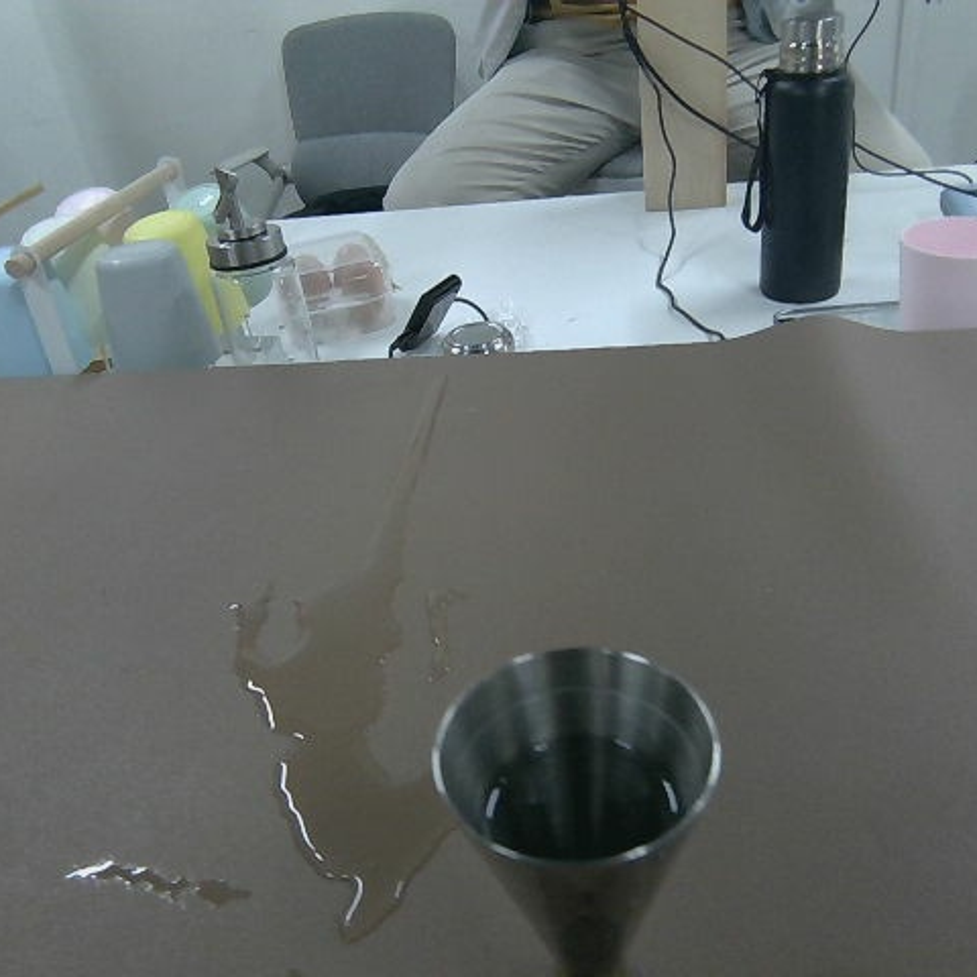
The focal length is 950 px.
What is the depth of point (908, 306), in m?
0.612
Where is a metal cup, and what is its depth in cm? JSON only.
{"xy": [579, 758], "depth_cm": 17.5}
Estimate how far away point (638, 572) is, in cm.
38.0
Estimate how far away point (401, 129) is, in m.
2.219
